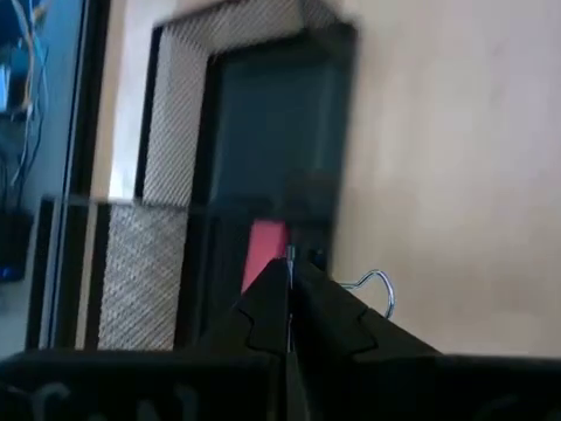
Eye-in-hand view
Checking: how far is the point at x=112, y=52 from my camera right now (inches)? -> The point at x=112, y=52 appears at a camera distance of 13.1 in.
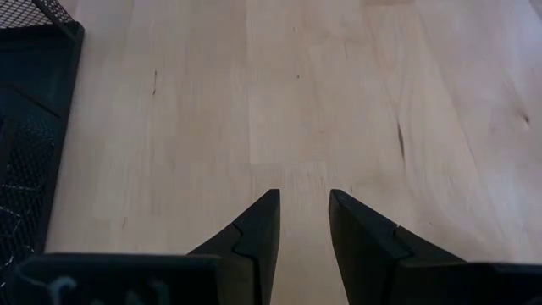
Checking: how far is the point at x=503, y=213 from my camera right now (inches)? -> The point at x=503, y=213 appears at a camera distance of 6.2 in.
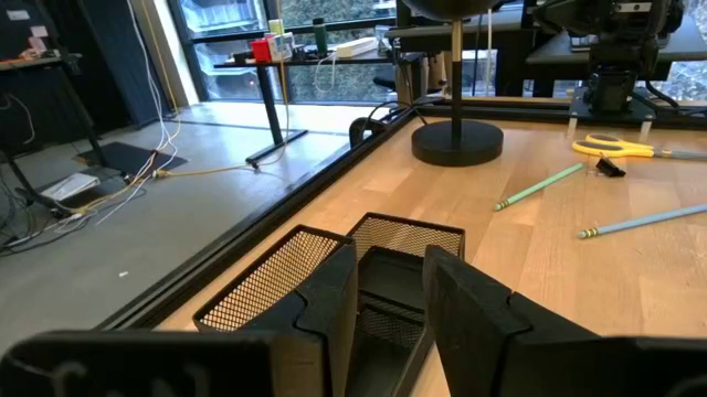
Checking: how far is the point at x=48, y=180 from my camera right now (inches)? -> The point at x=48, y=180 appears at a camera distance of 113.5 in.
